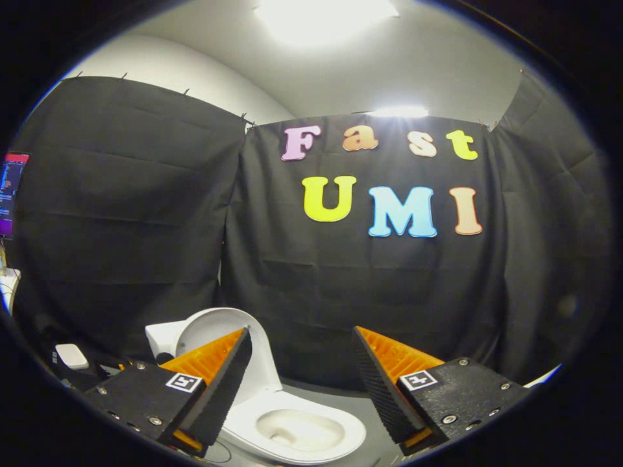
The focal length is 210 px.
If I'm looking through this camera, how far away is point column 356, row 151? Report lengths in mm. 1299 mm
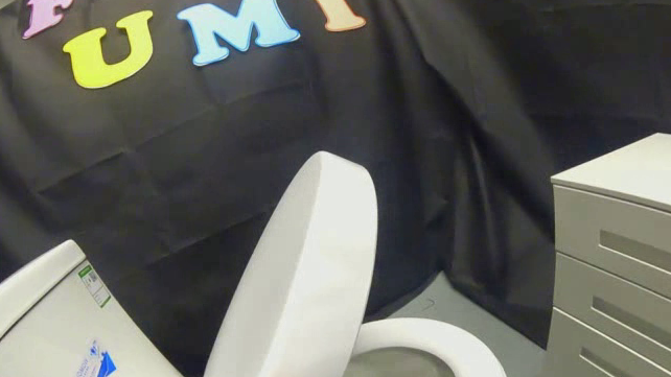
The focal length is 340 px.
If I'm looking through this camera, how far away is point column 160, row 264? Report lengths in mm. 889 mm
